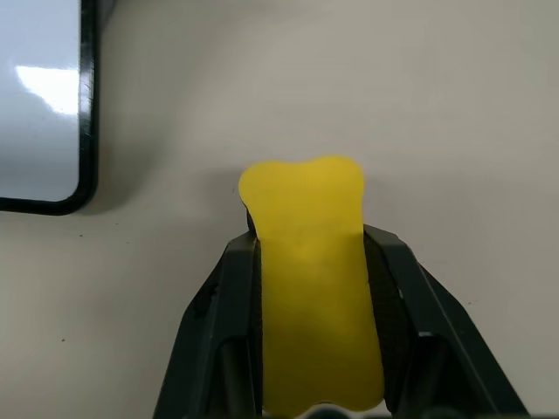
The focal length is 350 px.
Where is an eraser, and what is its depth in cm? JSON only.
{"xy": [312, 289], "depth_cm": 8.4}
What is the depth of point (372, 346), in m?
0.078
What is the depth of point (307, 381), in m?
0.076
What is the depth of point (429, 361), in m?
0.063
